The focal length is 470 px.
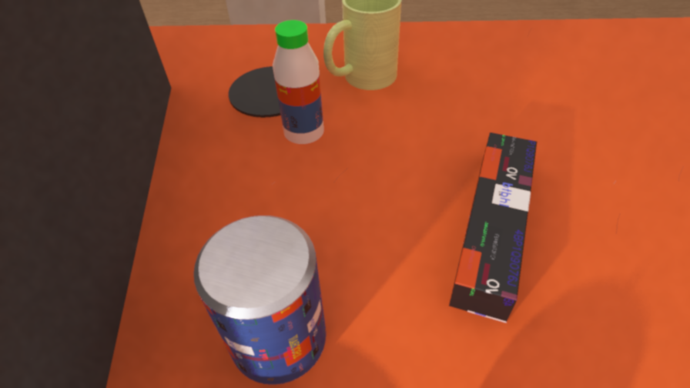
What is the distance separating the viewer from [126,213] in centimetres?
41.2

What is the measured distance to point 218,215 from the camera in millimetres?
449

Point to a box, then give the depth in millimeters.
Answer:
(496, 229), 382 millimeters

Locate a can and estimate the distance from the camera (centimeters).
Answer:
(264,297), 26.4 centimeters

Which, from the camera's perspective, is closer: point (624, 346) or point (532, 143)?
point (624, 346)

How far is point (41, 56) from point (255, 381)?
0.263 meters

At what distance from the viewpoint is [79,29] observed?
0.362m

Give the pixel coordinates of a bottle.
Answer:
(297, 83)

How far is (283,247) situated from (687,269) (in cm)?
34.4

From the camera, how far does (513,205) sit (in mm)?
398

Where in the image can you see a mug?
(366, 43)

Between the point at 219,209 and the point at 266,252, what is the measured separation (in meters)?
0.185

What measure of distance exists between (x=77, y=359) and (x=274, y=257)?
0.504 ft

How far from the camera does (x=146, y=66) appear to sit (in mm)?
507

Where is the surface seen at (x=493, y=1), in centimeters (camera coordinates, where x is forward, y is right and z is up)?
(229.9, 72.8, 94.7)

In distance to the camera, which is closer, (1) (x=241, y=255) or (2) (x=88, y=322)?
(1) (x=241, y=255)

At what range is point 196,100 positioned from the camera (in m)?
0.572

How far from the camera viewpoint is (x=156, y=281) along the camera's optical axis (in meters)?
0.402

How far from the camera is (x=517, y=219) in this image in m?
0.389

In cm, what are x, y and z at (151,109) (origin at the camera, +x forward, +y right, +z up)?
(50.6, -20.9, 9.1)

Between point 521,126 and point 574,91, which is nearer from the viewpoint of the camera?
point 521,126
